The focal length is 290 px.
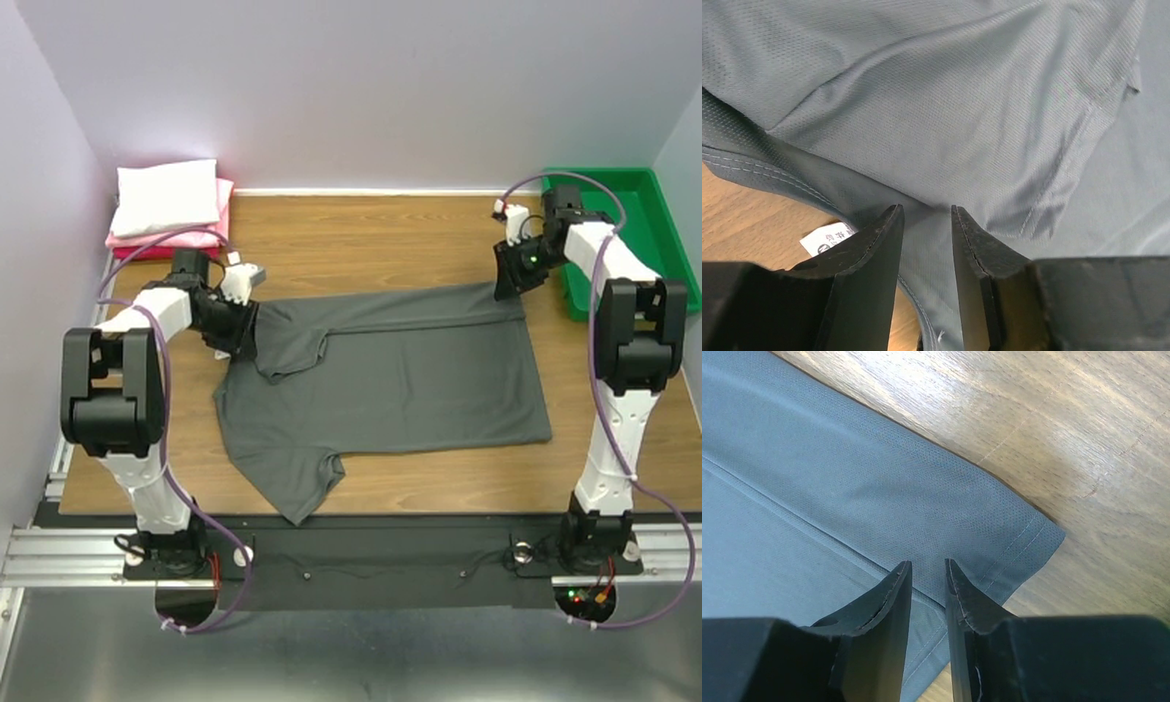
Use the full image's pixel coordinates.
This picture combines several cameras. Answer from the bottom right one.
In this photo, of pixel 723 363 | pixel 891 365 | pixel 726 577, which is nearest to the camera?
pixel 891 365

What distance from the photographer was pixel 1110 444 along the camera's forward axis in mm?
138

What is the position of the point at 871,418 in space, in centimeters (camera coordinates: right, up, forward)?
(-3.7, 6.2, 16.2)

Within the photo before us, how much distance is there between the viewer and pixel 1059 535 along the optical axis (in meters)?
0.15

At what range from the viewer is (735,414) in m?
0.18

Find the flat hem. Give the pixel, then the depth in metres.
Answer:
(1024, 553), 0.160 metres

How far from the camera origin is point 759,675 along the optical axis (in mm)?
32

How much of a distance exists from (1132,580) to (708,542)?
0.30 metres

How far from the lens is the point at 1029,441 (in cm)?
14.7

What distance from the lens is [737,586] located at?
23.6cm

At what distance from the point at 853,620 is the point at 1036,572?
0.12 m

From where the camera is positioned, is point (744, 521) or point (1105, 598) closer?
point (1105, 598)

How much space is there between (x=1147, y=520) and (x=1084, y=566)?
0.04 m

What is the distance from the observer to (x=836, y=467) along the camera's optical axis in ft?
0.58

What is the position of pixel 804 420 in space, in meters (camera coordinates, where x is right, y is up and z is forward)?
(-0.080, 0.065, 0.173)

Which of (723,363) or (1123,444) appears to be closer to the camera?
(1123,444)

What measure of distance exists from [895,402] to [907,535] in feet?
0.25

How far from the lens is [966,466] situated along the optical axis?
157mm
